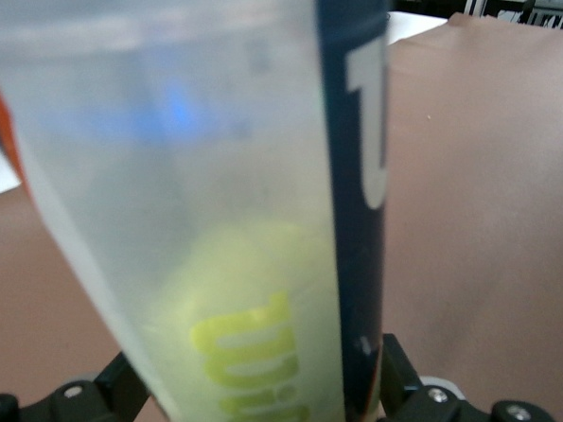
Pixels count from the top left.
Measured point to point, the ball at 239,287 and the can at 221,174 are 25 millimetres apart.
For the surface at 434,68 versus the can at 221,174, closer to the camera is the can at 221,174.
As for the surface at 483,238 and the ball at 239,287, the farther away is the surface at 483,238.
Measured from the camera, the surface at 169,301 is 84 millimetres away.
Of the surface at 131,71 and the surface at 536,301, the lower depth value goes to the surface at 131,71.
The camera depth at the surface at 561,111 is 502 millimetres.
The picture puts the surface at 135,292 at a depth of 86 millimetres.
